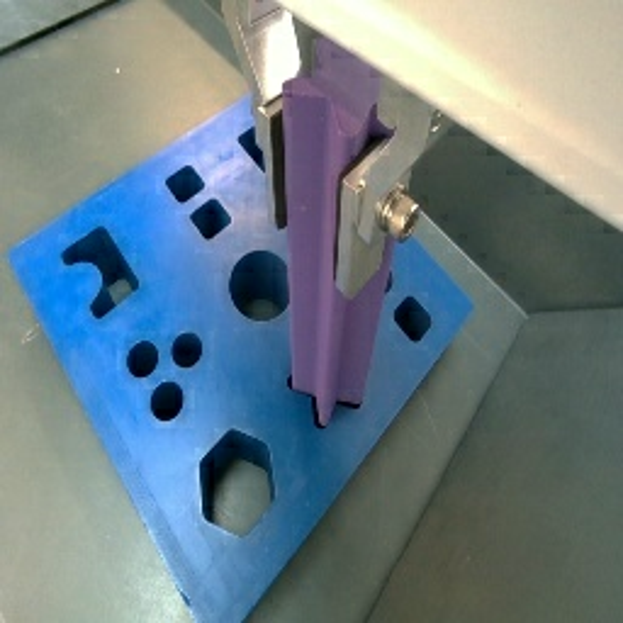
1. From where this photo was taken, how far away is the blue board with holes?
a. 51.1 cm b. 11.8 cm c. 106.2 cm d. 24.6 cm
d. 24.6 cm
